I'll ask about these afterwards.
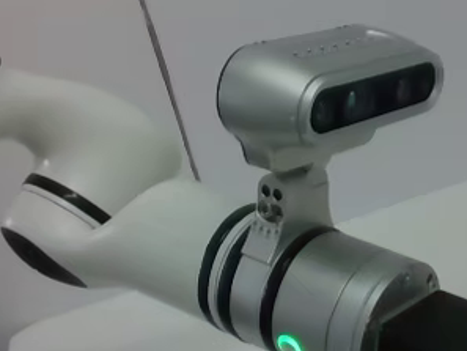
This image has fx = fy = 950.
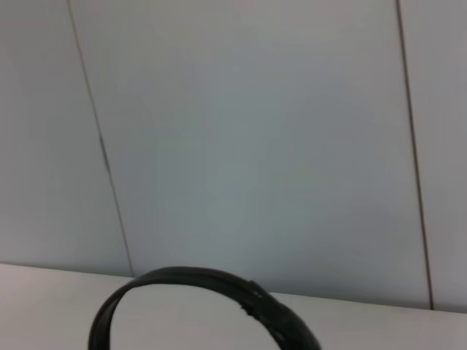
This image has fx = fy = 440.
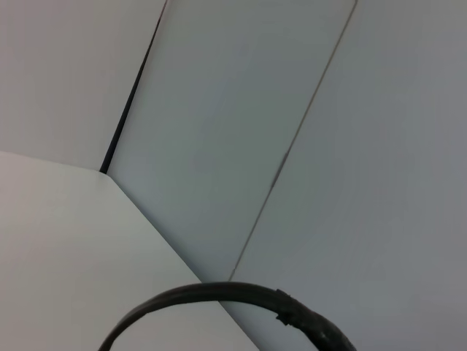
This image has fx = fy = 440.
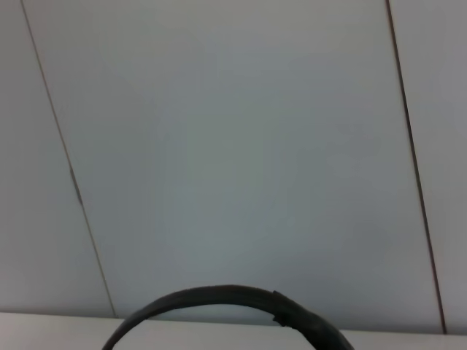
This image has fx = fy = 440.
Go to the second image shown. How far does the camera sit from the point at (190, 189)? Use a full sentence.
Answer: The point at (190, 189) appears at a camera distance of 562 mm.
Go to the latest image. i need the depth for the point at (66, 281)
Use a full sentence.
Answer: The camera sees the point at (66, 281) at a depth of 619 mm.
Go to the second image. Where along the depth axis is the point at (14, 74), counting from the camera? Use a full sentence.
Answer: From where the picture was taken, the point at (14, 74) is about 651 mm away.
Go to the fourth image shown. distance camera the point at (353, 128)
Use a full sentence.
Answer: Looking through the camera, the point at (353, 128) is about 401 mm away.
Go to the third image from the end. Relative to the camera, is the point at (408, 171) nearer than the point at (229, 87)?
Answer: Yes.
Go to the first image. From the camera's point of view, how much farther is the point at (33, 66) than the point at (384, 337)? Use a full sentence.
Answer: The difference in camera distance, the point at (33, 66) minus the point at (384, 337), is 412 mm.
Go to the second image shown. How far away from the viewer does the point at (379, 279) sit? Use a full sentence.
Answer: From where the picture was taken, the point at (379, 279) is about 472 mm away.
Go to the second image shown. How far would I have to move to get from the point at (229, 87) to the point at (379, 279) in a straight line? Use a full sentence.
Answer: In the real scene, the point at (229, 87) and the point at (379, 279) are separated by 264 mm, point to point.
